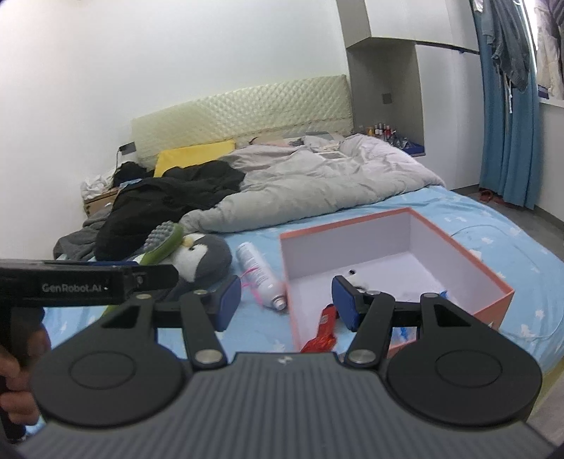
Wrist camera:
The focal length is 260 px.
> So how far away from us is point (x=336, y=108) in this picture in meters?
1.95 m
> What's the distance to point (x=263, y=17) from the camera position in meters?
1.67 m
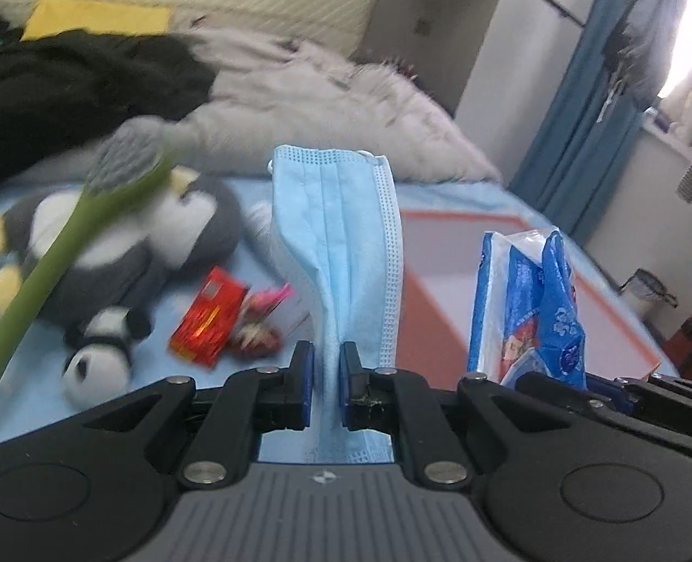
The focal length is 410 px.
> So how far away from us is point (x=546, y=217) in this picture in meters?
2.24 m
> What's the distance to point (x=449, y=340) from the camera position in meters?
0.36 m
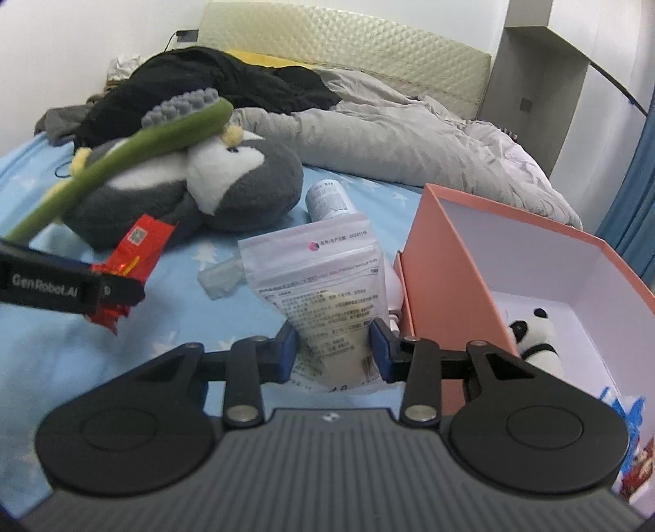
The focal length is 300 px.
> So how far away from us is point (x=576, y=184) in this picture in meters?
1.42 m
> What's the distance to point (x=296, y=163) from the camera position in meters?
0.36 m
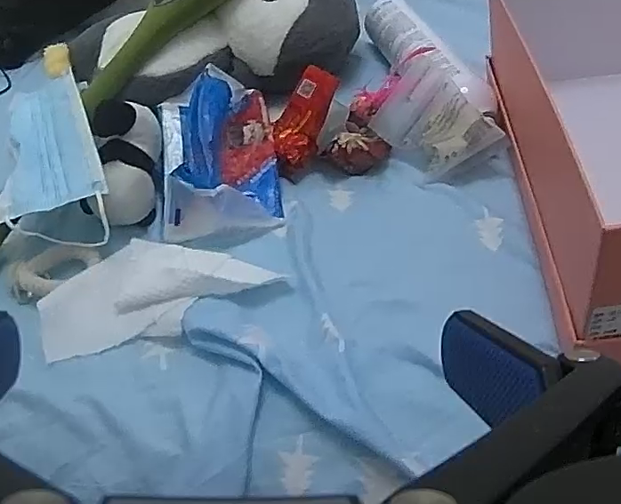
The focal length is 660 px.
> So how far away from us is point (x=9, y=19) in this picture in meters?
0.77 m
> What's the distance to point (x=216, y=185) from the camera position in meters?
0.50 m
